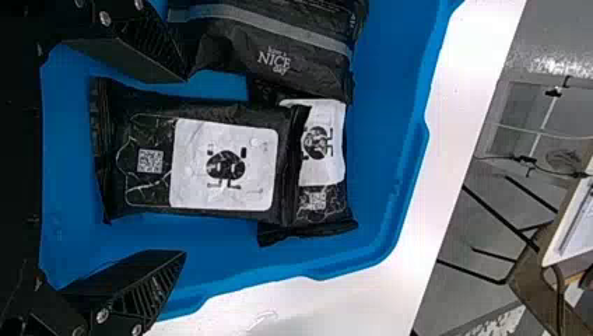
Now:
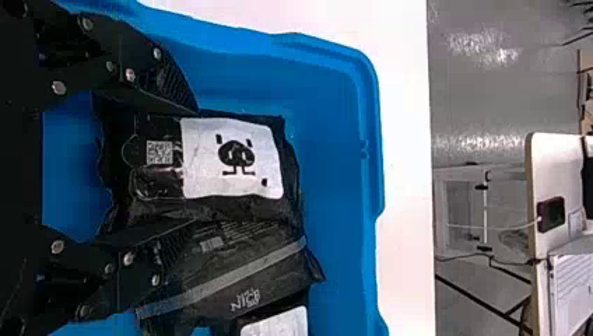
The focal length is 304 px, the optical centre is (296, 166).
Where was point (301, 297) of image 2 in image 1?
[343, 93]
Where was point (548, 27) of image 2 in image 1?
out of view
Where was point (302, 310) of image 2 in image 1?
[342, 106]
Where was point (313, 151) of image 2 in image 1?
out of view
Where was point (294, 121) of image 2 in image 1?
out of view
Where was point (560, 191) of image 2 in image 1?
out of view
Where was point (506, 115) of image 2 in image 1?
out of view
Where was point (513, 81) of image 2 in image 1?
out of view
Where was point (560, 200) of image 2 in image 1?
out of view
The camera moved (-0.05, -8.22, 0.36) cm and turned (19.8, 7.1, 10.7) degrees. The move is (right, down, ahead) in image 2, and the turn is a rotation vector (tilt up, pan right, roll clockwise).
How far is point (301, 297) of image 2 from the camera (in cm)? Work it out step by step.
In image 1: (343, 93)
Lens distortion: small
Without the rotation = (343, 93) rotated by (-19.8, -7.1, -10.7) degrees = (300, 196)
Parallax in y = 196 − 297 = -101 px
Pixels from centre = 196 − 166 = 30 px
Depth = (focal length × move down − pixels from centre × move ahead) / parallax = (304 × (-8.22) − 30 × 0.36) / (-101) = (-2498.88 − 10.8) / (-101) = -2509.68 / (-101) = 24.8 cm
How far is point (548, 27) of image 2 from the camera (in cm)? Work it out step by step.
In image 1: out of view, so can't triangulate
Estimated depth ≈ 278.5 cm
